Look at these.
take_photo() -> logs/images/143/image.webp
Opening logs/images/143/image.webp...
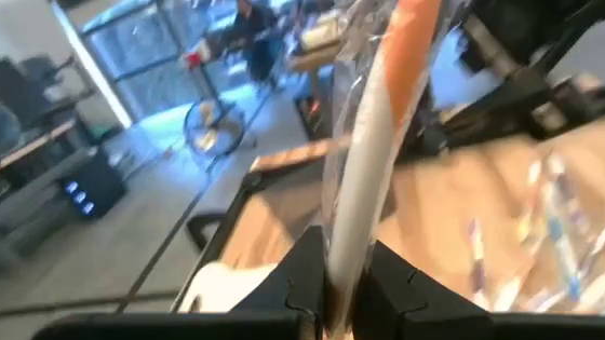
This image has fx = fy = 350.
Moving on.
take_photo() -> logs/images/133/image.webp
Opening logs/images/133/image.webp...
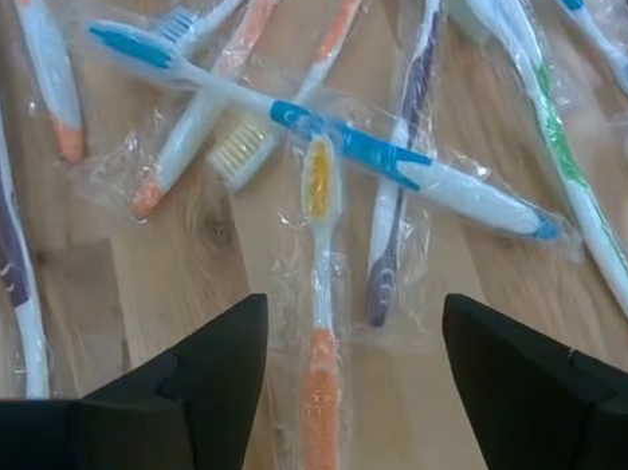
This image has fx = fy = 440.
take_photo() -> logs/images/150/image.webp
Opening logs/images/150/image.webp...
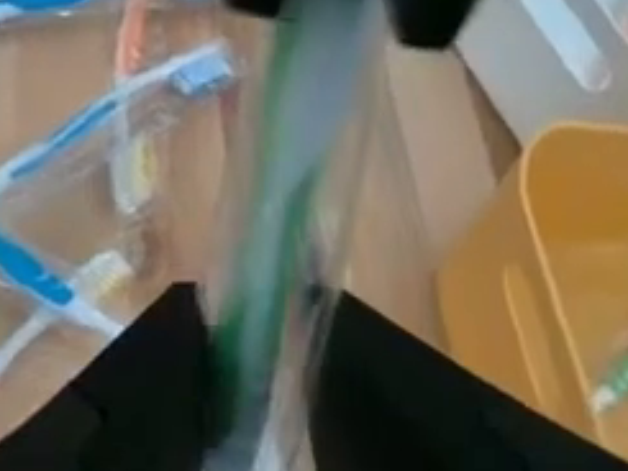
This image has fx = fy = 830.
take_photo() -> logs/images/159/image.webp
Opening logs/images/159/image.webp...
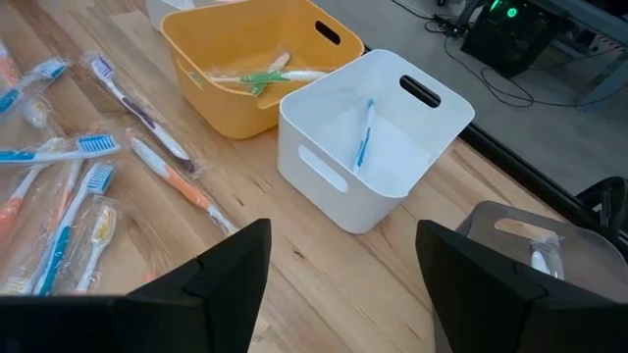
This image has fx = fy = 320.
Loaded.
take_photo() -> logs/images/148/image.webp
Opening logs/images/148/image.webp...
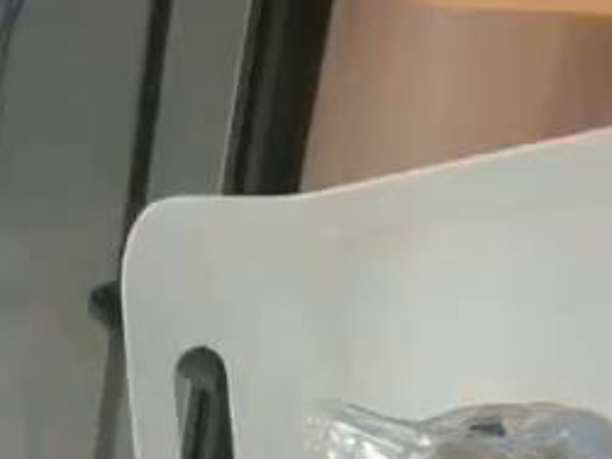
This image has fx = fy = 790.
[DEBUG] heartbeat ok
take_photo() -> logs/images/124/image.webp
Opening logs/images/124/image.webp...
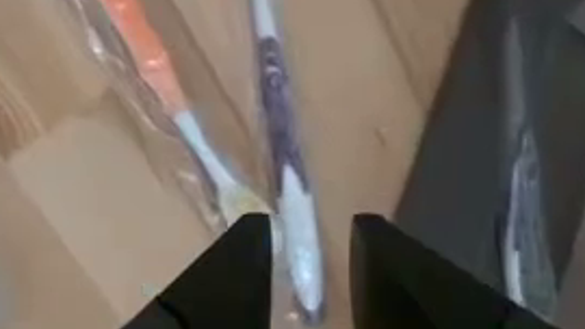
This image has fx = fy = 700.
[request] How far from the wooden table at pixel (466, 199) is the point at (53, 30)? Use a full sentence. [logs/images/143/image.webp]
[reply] The point at (53, 30) and the wooden table at pixel (466, 199) sit about 4.95 metres from each other.
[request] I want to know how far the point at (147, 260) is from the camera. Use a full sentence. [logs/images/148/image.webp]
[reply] The range from the camera to the point at (147, 260) is 0.22 metres.
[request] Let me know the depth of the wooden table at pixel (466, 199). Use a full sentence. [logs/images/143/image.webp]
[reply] The wooden table at pixel (466, 199) appears at a camera distance of 0.52 metres.
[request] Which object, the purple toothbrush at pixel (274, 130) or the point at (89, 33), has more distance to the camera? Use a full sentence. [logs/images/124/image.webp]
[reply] Of the purple toothbrush at pixel (274, 130) and the point at (89, 33), the more remote from the camera is the purple toothbrush at pixel (274, 130).
